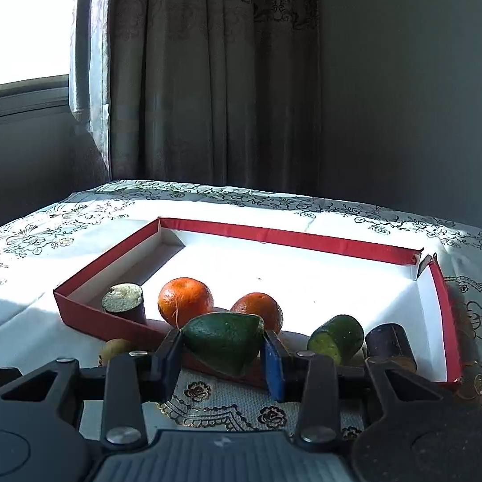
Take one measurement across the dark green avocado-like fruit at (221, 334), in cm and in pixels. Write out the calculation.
Actual size ≈ 2.4 cm
Endpoints: (217, 371), (225, 312)
Apparent size = √((225 - 217)² + (371 - 312)²) = 60 px
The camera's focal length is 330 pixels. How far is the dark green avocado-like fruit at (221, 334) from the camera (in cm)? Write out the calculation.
Depth = focal length × actual size / apparent size = 330 × 2.4 / 60 = 13.2 cm
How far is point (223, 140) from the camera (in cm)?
93.7
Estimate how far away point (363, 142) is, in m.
1.12
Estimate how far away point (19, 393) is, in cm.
6.9
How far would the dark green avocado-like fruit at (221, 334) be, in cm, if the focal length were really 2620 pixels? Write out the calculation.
Depth = focal length × actual size / apparent size = 2620 × 2.4 / 60 = 104.8 cm
